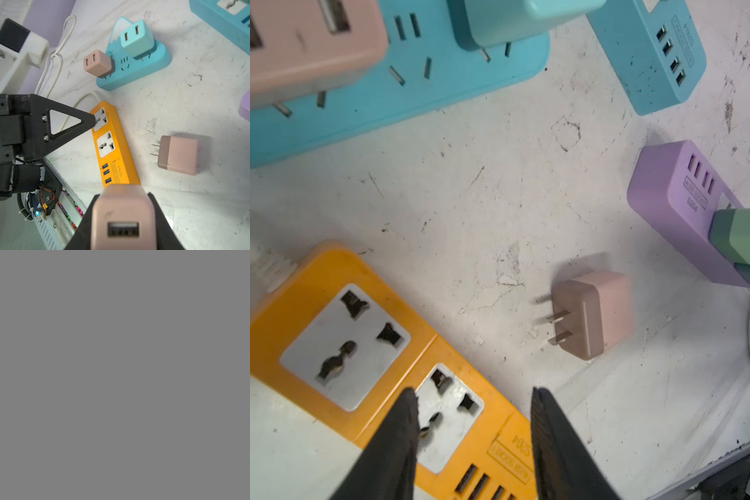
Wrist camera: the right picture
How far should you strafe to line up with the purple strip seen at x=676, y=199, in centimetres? About 13.8 cm to the right, I think.
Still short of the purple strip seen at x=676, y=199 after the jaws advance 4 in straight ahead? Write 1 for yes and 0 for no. 1
